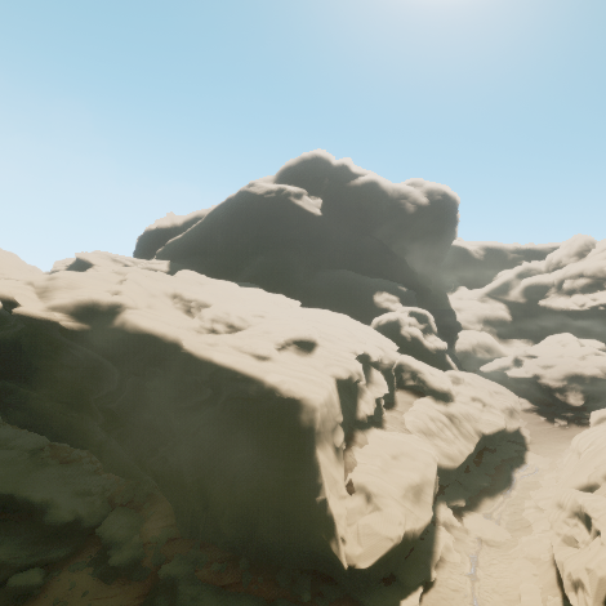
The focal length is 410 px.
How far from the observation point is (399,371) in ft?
121

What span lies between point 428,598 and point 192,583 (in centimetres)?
1100

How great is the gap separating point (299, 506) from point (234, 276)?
140 ft

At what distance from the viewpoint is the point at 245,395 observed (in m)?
22.2

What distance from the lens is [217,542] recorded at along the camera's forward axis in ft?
60.6

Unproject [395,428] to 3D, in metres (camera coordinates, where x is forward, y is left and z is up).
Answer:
(28.22, -6.48, -8.84)

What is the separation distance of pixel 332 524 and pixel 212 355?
11189mm

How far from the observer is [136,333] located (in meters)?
25.0

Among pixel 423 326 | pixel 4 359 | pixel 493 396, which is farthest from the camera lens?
pixel 423 326

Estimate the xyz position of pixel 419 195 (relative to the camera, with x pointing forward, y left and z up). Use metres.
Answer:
(73.34, -20.75, 18.91)

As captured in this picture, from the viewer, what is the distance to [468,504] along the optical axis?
88.0 feet

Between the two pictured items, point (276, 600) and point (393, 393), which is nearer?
point (276, 600)

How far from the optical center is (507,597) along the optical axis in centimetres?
1894

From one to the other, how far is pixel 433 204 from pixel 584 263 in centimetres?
2861

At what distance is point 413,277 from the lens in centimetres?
6631

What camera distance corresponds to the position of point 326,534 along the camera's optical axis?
59.5ft

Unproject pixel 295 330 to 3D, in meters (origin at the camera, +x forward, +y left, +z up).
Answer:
(28.71, 0.46, -1.98)

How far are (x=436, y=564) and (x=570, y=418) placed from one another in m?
29.3

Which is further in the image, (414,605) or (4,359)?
(4,359)

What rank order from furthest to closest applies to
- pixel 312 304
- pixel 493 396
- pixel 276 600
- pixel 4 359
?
pixel 312 304, pixel 493 396, pixel 4 359, pixel 276 600

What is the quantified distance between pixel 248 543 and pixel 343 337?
16205 millimetres

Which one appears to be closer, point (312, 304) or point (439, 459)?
point (439, 459)

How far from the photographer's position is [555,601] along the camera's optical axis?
1751 centimetres
